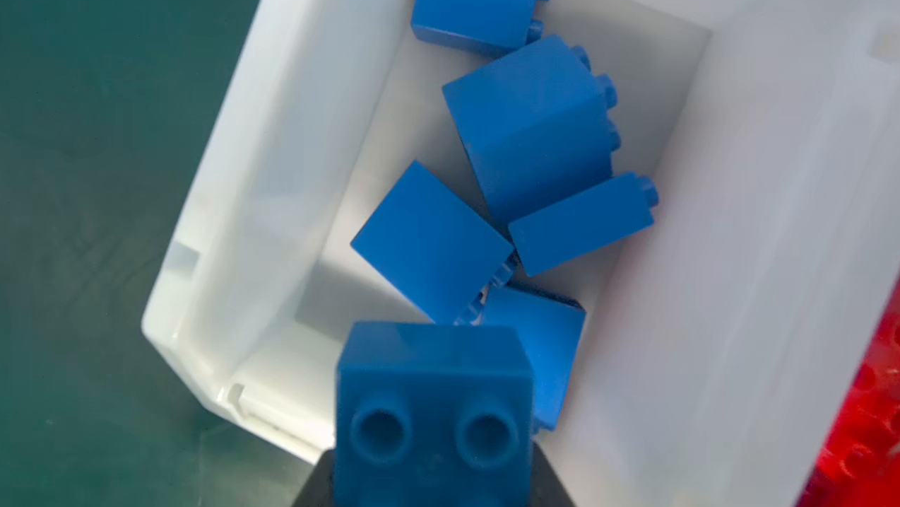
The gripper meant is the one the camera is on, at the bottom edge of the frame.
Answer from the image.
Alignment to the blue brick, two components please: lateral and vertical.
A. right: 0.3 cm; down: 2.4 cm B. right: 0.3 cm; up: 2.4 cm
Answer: B.
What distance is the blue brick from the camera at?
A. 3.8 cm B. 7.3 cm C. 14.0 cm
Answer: B.
